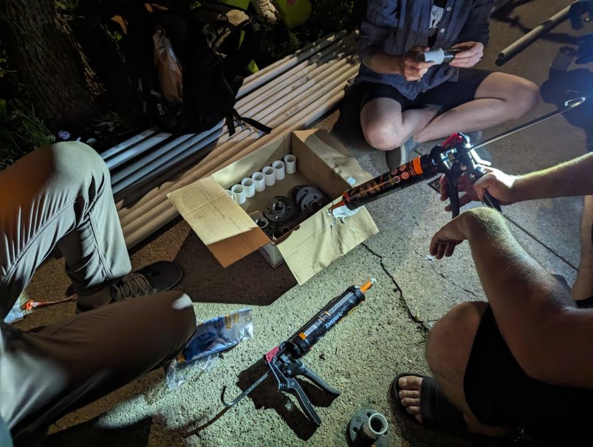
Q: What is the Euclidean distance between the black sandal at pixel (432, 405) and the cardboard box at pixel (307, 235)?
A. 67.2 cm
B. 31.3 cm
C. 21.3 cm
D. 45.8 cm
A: D.
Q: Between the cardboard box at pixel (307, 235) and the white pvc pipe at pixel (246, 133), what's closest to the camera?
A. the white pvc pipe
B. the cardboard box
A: B.
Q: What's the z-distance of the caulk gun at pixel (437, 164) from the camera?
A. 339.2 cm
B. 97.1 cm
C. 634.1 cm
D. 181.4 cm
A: B.
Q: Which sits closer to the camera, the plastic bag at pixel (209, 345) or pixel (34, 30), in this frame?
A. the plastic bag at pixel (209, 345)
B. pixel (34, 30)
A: A.
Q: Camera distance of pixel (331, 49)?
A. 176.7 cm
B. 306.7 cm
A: A.
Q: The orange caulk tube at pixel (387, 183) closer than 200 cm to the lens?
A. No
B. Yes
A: B.
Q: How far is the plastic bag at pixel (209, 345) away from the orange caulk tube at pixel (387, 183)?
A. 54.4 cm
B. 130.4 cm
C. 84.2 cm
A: A.
